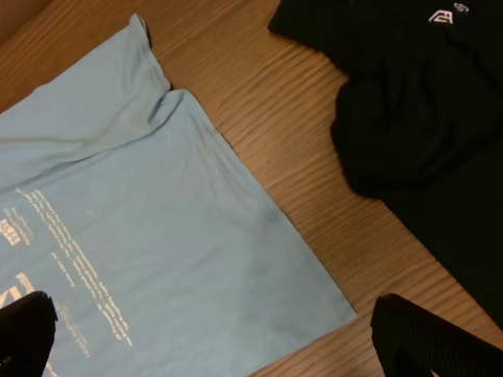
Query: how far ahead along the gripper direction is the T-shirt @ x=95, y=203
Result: Estimated 0.327m.
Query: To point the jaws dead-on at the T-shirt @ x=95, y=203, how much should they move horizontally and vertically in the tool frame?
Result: The gripper should go 0.157m left and 0.135m down.
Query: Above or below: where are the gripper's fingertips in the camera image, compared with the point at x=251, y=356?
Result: The gripper's fingertips appear above the point at x=251, y=356 in the camera image.
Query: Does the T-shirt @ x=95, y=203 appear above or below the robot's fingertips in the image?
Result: The T-shirt @ x=95, y=203 appears above the robot's fingertips in the image.
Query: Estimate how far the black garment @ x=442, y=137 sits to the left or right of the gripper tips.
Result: For the black garment @ x=442, y=137: 0.228m right.
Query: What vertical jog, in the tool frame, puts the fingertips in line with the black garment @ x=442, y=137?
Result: The gripper should go 0.024m down.
